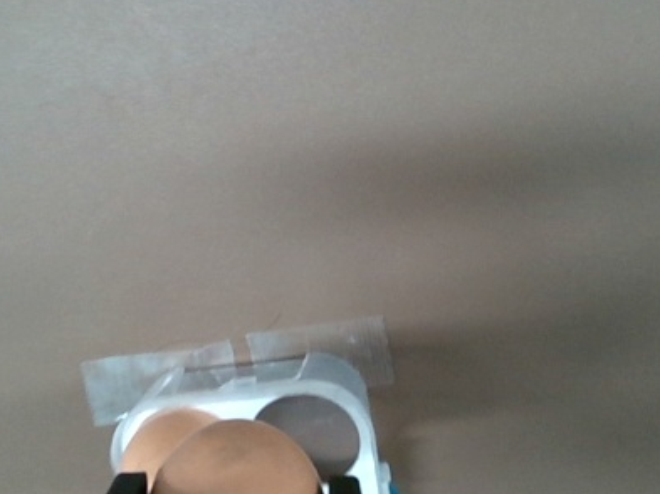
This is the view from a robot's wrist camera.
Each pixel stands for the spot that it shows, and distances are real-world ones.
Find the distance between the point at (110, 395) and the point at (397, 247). 13.9 cm
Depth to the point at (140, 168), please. 25.1 cm
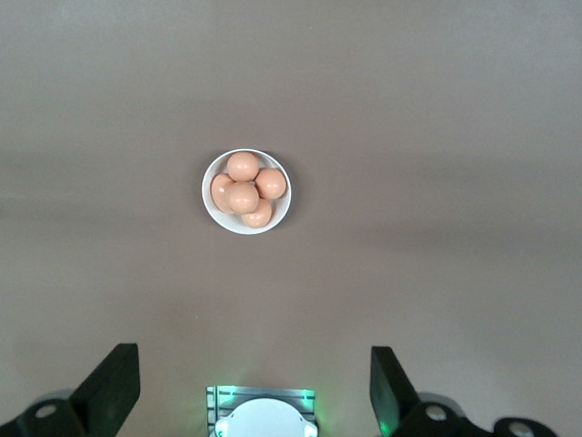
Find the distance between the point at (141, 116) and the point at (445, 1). 41.9 cm
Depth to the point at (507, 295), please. 63.4 cm
